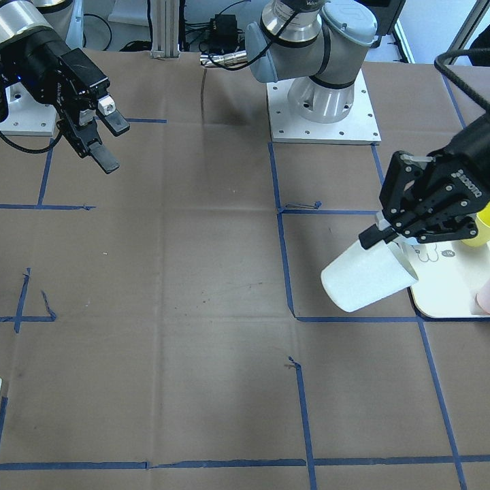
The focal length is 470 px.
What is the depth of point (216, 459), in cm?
74.3
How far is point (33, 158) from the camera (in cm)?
102.6
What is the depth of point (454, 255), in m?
0.947
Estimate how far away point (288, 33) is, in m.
0.875
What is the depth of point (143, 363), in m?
0.810
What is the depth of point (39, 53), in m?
0.560
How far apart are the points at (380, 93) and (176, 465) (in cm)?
97.0
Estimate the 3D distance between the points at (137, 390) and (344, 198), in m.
0.576
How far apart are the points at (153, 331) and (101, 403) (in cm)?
14.7
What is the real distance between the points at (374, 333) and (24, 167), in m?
0.781
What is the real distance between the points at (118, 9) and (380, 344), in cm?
214.0
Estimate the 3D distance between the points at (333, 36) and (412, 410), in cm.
70.6
